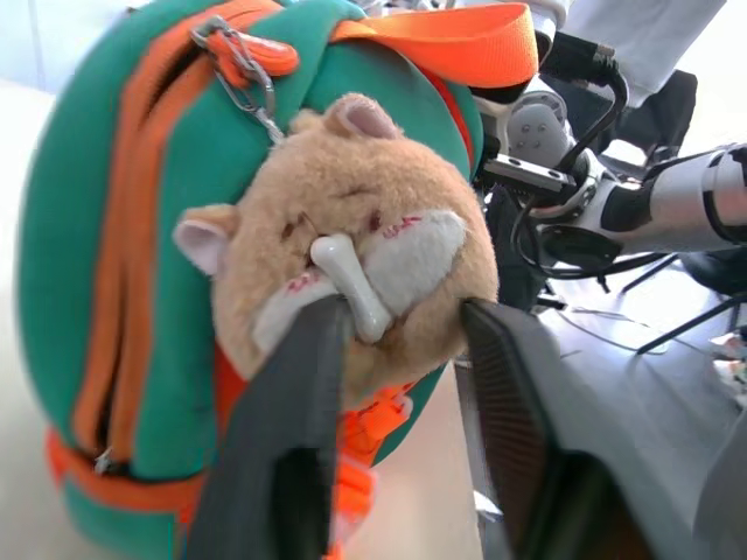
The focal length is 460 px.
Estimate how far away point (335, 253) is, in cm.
9.8
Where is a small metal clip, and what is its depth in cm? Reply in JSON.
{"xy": [243, 65], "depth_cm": 12.1}
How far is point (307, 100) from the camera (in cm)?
13.3
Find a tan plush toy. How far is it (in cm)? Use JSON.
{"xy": [337, 268], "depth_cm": 9.9}
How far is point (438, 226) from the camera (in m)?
0.100
